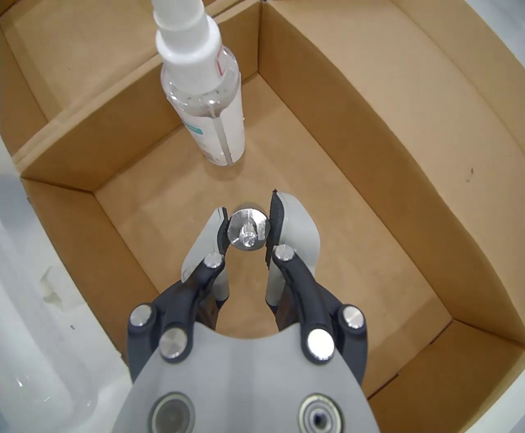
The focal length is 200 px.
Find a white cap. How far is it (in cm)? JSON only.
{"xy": [188, 41], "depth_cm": 6.9}
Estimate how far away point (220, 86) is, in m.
0.09
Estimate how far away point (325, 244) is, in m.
0.18
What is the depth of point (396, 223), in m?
0.17
